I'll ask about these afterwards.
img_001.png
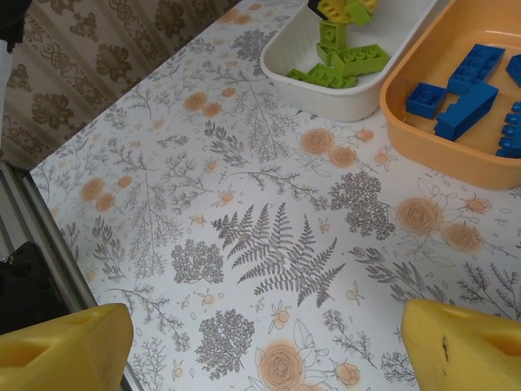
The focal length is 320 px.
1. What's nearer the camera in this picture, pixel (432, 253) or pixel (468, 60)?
pixel (432, 253)
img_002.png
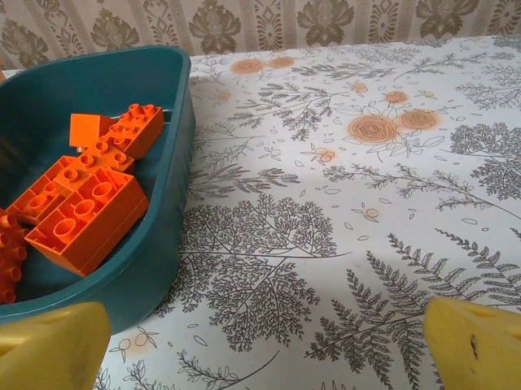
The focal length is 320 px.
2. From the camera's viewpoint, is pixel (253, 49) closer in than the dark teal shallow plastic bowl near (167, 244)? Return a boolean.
false
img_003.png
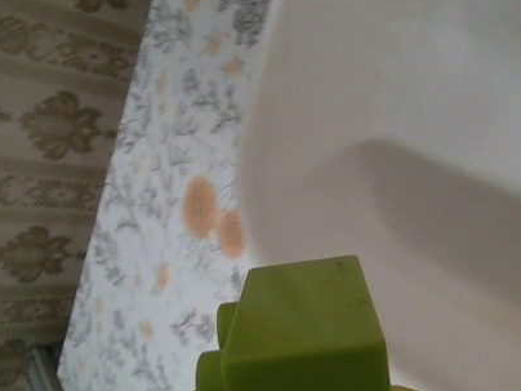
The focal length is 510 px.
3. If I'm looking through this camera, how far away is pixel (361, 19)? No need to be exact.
approximately 8 in
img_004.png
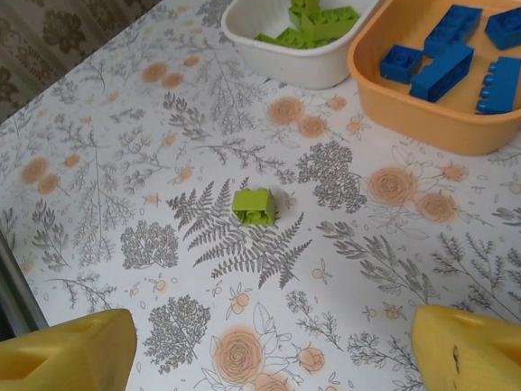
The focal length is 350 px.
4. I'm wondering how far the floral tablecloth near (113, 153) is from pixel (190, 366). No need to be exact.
approximately 11 in
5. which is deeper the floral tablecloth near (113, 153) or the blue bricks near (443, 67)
the floral tablecloth
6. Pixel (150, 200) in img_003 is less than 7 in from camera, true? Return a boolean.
false
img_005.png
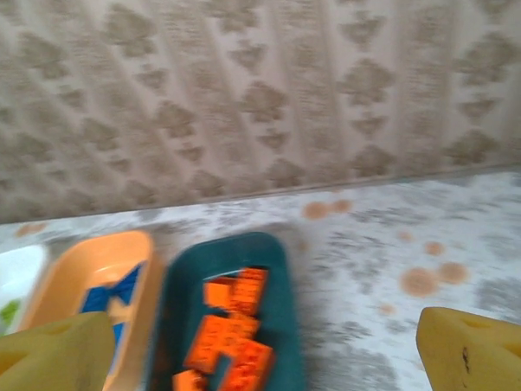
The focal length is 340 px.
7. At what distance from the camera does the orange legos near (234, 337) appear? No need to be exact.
approximately 15 in
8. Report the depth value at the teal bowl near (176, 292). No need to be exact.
approximately 17 in
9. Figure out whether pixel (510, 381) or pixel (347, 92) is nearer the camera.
pixel (510, 381)
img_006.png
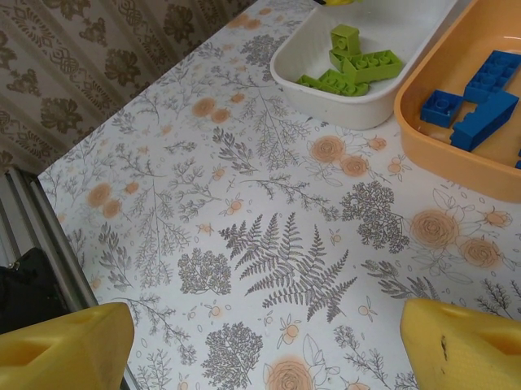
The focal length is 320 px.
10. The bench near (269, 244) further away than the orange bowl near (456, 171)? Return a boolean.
true
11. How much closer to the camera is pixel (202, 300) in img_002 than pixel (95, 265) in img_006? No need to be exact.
8 in
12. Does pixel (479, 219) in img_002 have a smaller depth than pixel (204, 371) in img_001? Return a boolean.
true
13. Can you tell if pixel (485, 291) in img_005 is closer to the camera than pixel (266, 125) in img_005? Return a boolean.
true
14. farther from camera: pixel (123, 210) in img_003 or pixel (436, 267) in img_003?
pixel (123, 210) in img_003
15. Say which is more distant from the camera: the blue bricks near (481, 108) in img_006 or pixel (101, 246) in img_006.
pixel (101, 246) in img_006
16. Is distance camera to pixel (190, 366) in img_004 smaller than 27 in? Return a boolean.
true
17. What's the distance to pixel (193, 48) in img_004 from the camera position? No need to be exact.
approximately 19 in
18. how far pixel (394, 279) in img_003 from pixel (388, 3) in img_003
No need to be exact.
approximately 4 in
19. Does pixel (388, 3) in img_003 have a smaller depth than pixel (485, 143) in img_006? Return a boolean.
true
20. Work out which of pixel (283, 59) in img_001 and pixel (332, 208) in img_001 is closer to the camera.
pixel (332, 208) in img_001
